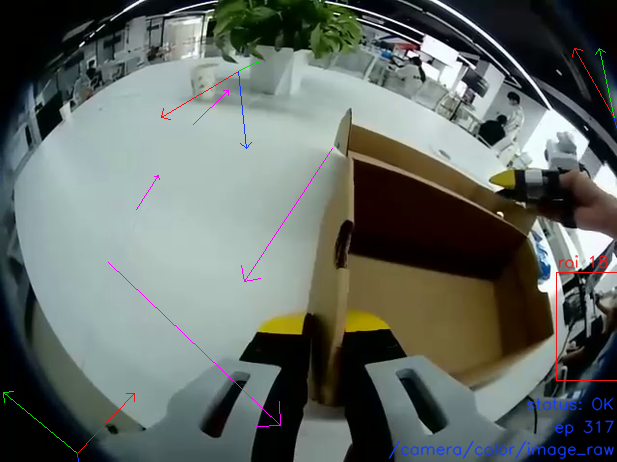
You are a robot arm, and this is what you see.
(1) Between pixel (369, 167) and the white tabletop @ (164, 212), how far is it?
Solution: 8.3 inches.
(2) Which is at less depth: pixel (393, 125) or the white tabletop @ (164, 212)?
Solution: The white tabletop @ (164, 212).
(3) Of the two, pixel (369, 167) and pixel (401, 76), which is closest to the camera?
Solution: Pixel (369, 167).
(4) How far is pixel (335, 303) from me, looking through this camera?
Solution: 3.4 inches.
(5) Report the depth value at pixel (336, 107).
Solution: 17.3 inches.
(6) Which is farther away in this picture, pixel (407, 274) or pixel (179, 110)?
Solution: Pixel (179, 110).
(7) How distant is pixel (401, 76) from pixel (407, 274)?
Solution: 119.6 inches.
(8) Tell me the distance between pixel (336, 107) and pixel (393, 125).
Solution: 6.1 inches.
